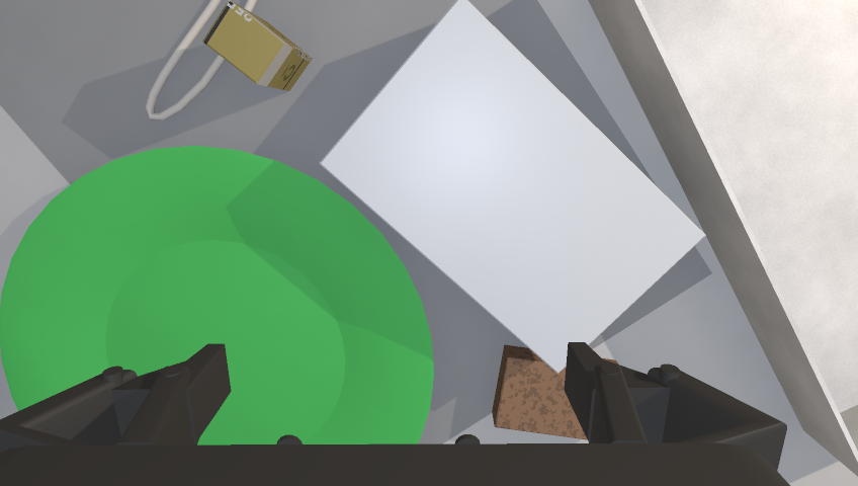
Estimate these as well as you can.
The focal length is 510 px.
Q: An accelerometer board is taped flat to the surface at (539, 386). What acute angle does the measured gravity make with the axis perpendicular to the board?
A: 0°
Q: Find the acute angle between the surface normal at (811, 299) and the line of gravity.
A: 0°
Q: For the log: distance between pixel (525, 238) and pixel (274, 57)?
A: 14cm
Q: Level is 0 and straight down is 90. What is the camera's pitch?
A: 77°
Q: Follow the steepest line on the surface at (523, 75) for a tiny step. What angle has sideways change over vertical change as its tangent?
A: 90°
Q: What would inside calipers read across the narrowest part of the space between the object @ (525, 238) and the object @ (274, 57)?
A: 4cm
